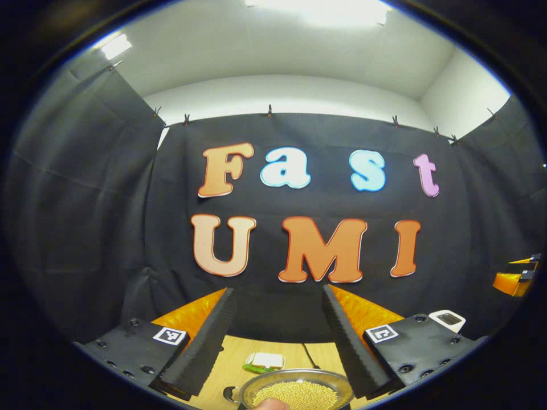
<question>What distance separates point (x=240, y=293) from the camera?</question>
<answer>60.8 cm</answer>
<question>Work out how far point (x=414, y=209) is from the camera's viewpoint.</question>
<answer>56.0 cm</answer>
<question>Could you estimate how far point (x=203, y=318) is from the camera?</question>
<answer>9.4 cm</answer>
